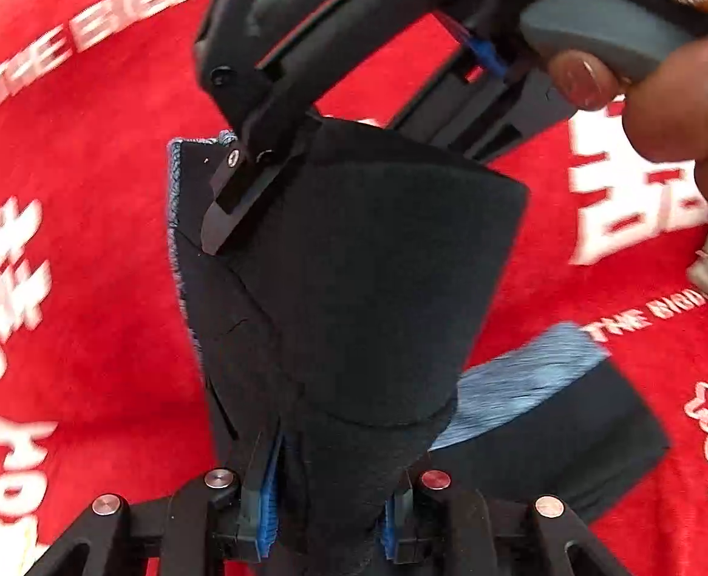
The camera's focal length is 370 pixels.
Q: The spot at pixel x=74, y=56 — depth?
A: The distance between the lens and the spot at pixel x=74, y=56 is 21.0cm.
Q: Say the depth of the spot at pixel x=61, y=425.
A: Seen from the camera, the spot at pixel x=61, y=425 lies at a depth of 33.0cm.
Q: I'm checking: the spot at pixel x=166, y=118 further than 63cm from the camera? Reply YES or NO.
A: NO.
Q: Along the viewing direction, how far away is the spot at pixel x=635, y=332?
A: The z-distance from the camera to the spot at pixel x=635, y=332 is 33.4cm.
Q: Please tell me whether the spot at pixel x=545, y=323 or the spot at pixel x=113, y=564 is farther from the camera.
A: Seen from the camera, of the spot at pixel x=545, y=323 and the spot at pixel x=113, y=564 the further one is the spot at pixel x=545, y=323.
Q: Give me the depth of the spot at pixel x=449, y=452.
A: By my estimate, the spot at pixel x=449, y=452 is 27.6cm from the camera.
